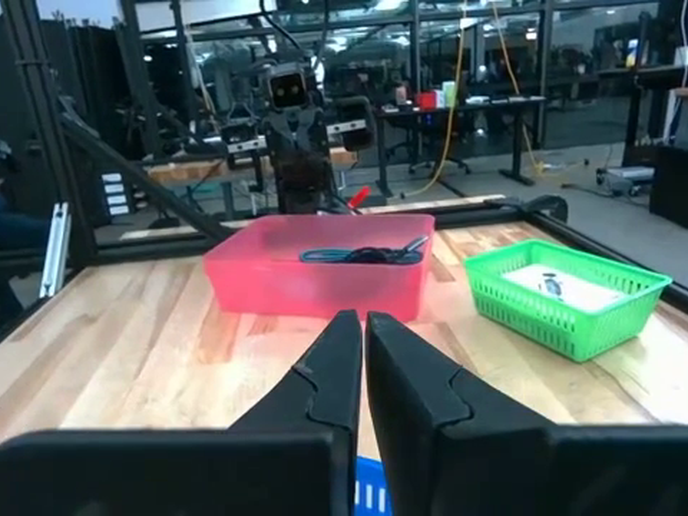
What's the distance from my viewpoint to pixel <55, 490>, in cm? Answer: The depth is 3 centimeters.
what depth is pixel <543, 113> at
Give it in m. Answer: About 4.20 meters from the camera.
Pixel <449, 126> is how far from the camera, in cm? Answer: Maybe 387 centimeters.
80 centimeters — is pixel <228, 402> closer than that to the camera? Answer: Yes
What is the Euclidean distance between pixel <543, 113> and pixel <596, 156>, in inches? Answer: I get 24 inches.
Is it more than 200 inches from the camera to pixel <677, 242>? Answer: No
